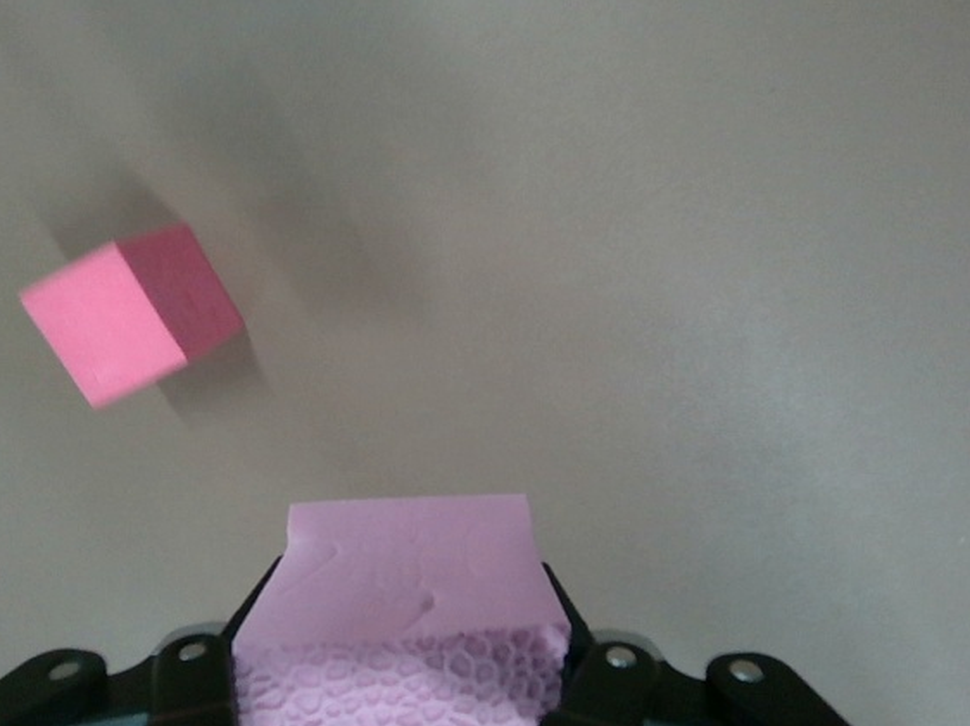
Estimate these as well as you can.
1. How far should the jaws open to grab the pink block at (137, 307)? A rough figure will do. Write numbers in words.
Three inches
